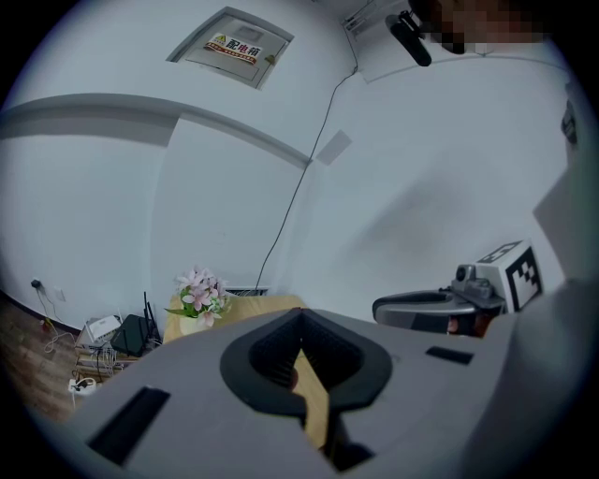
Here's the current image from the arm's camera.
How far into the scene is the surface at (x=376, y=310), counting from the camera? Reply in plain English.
Somewhere near 133 millimetres.

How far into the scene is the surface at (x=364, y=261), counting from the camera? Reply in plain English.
Somewhere near 522 millimetres.

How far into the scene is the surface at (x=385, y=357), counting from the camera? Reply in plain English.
Somewhere near 45 millimetres.

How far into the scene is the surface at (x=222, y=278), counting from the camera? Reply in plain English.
Somewhere near 663 millimetres.

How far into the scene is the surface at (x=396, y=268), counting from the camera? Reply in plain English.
Somewhere near 422 millimetres.

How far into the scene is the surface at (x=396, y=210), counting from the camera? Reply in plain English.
Somewhere near 446 millimetres.

